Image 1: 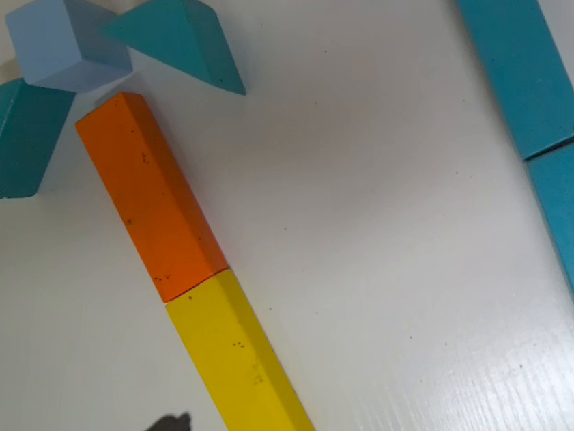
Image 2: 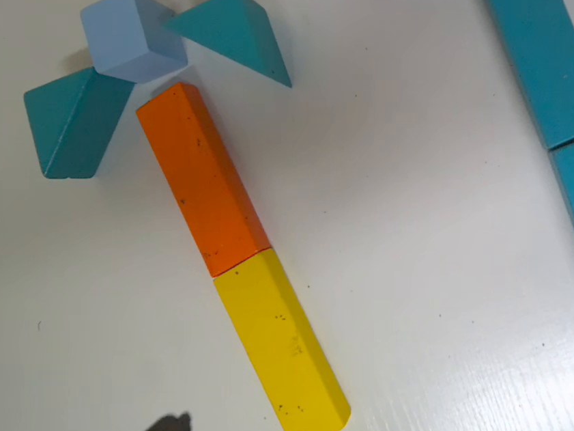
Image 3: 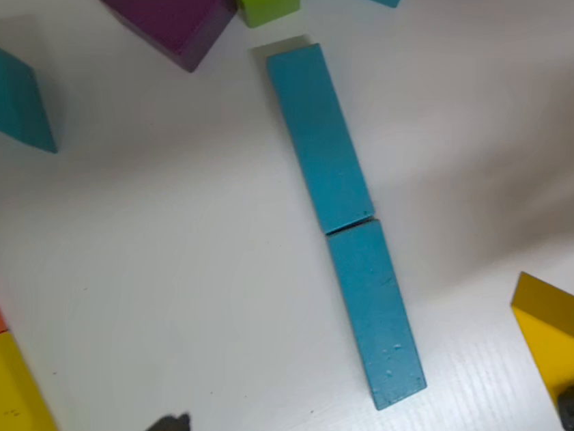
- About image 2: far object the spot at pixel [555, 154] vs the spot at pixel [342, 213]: the spot at pixel [342, 213]
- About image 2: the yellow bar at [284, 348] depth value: 23.8cm
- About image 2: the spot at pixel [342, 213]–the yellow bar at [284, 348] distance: 6.8cm
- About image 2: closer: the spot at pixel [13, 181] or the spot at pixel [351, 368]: the spot at pixel [351, 368]
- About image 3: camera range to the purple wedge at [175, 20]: 22.6cm
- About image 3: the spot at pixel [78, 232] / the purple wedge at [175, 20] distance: 10.6cm
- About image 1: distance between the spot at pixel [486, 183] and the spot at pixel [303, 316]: 10.5cm
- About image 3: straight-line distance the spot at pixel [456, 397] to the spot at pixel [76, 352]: 19.4cm
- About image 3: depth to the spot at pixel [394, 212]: 25.3cm
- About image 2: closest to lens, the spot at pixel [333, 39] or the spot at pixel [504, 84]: the spot at pixel [504, 84]
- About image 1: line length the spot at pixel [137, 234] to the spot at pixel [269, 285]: 6.3cm
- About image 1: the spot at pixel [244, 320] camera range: 22.9cm
